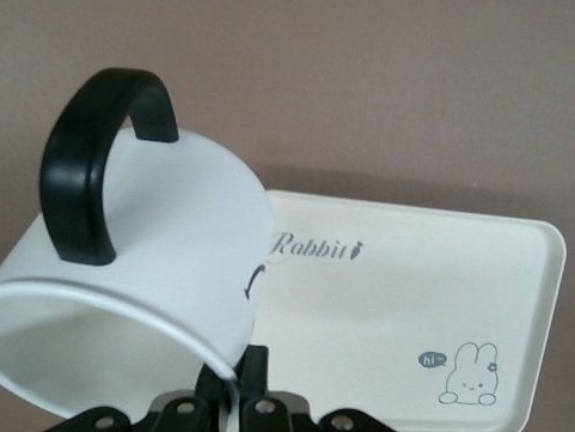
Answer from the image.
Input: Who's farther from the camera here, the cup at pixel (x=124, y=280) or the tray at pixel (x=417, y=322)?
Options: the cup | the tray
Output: the tray
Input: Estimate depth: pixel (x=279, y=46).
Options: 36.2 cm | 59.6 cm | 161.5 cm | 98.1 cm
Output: 36.2 cm
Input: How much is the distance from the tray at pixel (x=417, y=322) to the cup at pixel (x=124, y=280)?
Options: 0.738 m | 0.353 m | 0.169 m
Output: 0.353 m
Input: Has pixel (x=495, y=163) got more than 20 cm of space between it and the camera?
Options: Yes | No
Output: Yes
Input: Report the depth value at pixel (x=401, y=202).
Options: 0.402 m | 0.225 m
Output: 0.402 m
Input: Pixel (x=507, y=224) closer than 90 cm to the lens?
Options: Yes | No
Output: Yes
